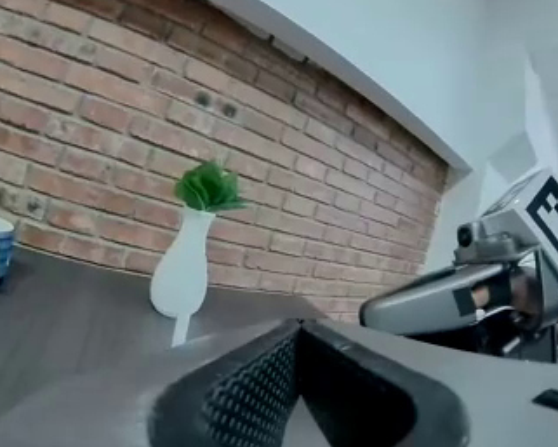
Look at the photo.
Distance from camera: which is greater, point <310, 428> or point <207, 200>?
point <207, 200>
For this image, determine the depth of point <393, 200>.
974 millimeters
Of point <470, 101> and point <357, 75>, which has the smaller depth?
point <357, 75>
